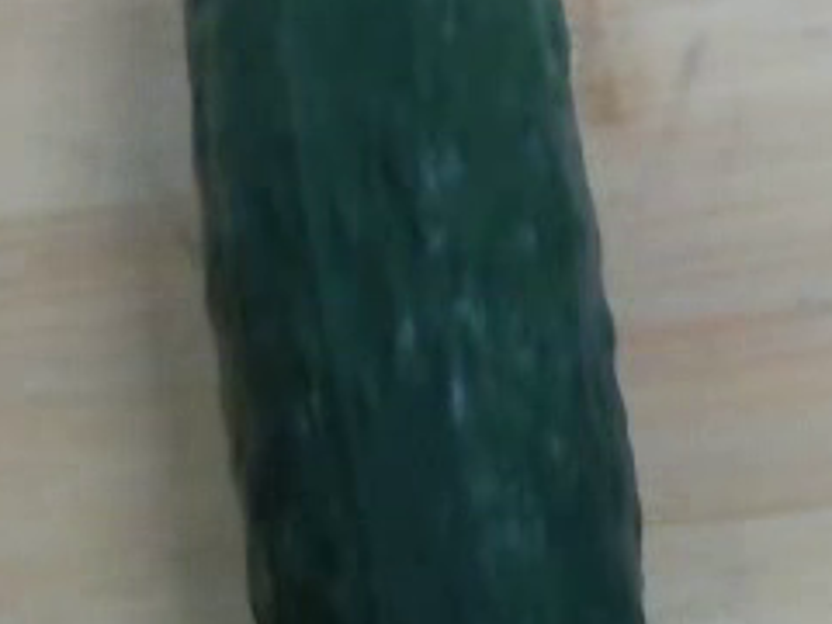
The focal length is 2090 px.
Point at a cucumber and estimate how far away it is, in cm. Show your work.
Pixel: (400, 227)
Opposite edges: (225, 420), (613, 363)
Size in the image = √((613 - 225)² + (420 - 363)²) = 392 px
Actual size ≈ 3.5 cm
Depth = focal length × actual size / size in the image = 2090 × 3.5 / 392 = 18.7 cm
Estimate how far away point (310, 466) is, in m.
0.180
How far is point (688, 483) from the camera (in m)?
0.217
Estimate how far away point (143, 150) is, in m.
0.237
